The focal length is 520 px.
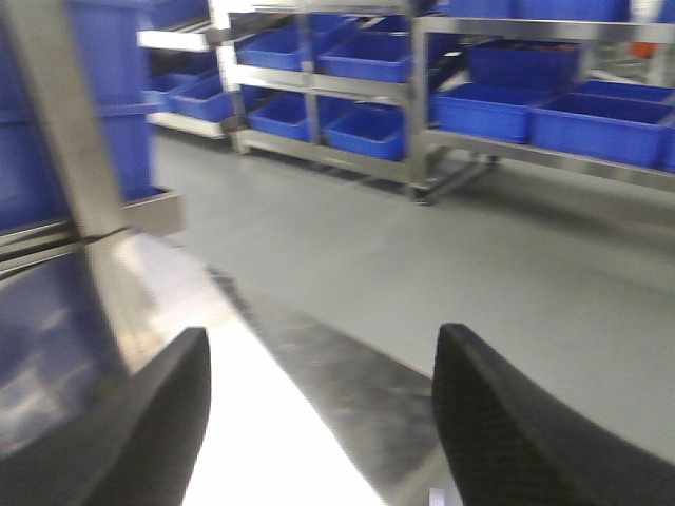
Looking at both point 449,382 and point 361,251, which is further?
point 361,251

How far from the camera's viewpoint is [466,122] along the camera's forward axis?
90.44 inches

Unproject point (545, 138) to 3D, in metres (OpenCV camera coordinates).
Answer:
(0.863, -0.364, 2.073)

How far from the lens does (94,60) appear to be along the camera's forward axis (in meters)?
0.770

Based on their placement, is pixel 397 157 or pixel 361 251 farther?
pixel 397 157

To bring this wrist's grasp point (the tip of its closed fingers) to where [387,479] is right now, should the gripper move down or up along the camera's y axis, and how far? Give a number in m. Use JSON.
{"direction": "down", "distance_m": 0.153}

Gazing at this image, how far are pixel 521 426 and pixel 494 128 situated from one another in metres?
2.280

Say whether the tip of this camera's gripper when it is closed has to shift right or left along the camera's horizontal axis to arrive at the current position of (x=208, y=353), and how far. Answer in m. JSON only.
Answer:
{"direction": "left", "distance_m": 0.028}

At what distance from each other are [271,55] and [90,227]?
7.797 ft

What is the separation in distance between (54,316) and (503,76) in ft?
7.598

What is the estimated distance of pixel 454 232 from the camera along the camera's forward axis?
91.14 inches

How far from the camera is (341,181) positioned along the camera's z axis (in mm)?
2893

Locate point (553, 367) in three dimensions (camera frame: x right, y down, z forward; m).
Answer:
(0.666, 0.404, 1.552)

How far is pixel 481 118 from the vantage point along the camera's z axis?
2238 millimetres

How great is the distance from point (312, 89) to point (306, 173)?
1.616 feet

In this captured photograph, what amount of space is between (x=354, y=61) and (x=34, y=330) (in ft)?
7.270

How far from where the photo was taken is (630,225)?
2.288 meters

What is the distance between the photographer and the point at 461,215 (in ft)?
8.071

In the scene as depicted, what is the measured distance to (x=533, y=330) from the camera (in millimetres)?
1701

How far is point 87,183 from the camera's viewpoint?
71.4cm

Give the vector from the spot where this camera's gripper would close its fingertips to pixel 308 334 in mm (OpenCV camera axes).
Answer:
(-20, 77, 413)

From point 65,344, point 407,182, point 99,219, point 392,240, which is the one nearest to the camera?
point 65,344

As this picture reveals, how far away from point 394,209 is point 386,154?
0.994 feet

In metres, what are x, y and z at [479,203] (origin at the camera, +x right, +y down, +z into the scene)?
(0.744, -0.131, 2.556)

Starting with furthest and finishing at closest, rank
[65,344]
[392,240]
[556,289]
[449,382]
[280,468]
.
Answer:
[392,240]
[556,289]
[65,344]
[280,468]
[449,382]

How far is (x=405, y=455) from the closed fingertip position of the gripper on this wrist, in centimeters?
32.1

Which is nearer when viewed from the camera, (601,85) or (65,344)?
(65,344)
